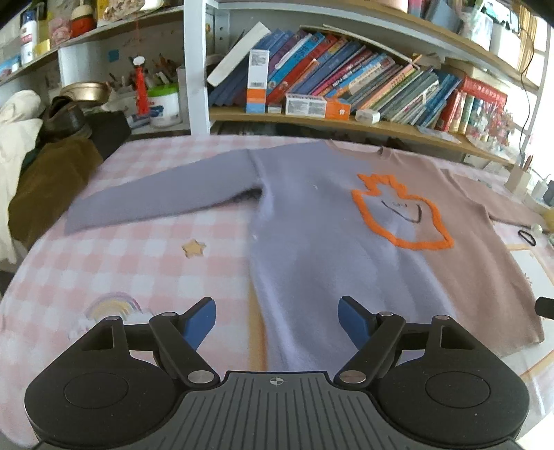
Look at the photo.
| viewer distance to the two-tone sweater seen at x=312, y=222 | 29 centimeters |
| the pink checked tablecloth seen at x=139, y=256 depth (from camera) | 25 centimeters |
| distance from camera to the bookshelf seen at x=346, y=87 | 52 centimeters |
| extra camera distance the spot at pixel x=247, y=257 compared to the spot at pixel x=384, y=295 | 4 centimeters |
